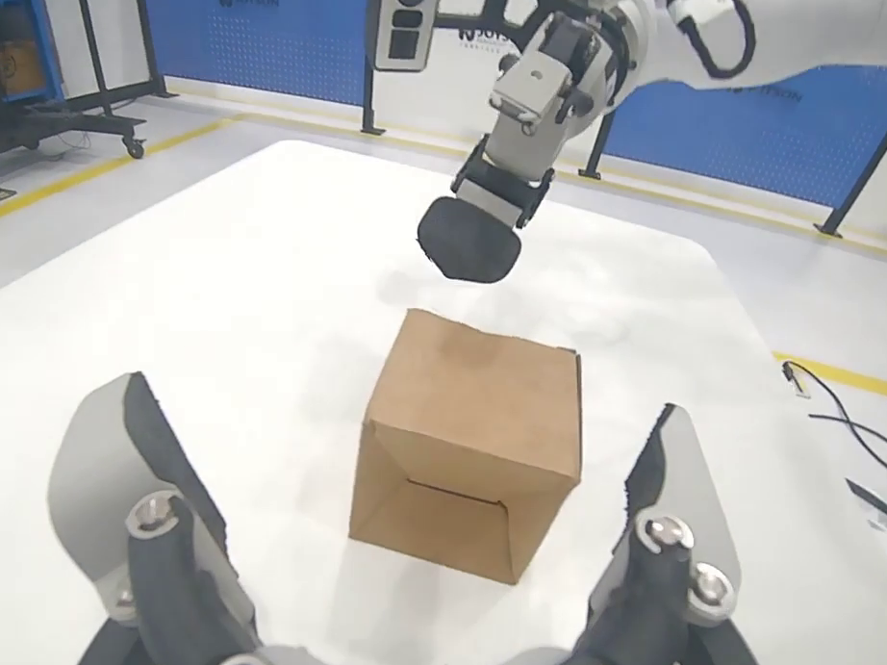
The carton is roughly seventy-eight millimetres across.
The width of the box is seventy-eight millimetres.
